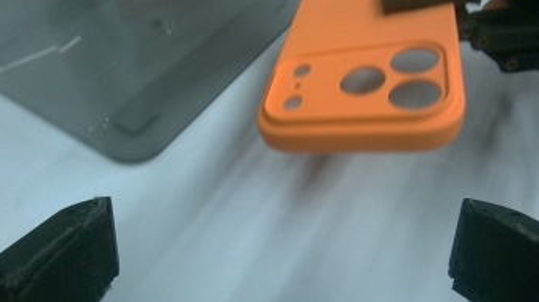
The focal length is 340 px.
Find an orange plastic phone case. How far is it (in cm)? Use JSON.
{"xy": [365, 95], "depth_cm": 12.2}
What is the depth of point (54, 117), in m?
0.202
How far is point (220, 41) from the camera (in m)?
0.253
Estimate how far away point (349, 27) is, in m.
0.149
